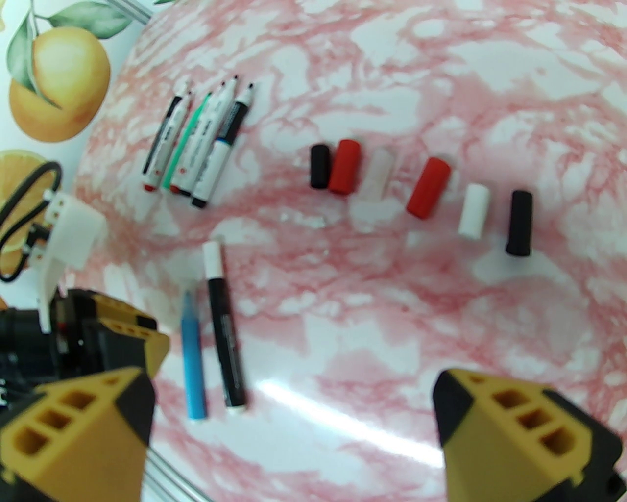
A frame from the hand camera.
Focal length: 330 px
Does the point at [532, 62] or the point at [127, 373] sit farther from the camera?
The point at [532, 62]

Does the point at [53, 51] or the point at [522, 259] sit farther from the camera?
The point at [53, 51]

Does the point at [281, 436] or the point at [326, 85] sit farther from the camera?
The point at [326, 85]

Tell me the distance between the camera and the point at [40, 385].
6 inches

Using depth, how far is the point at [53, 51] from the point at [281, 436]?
32 inches

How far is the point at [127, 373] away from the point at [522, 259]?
8 inches

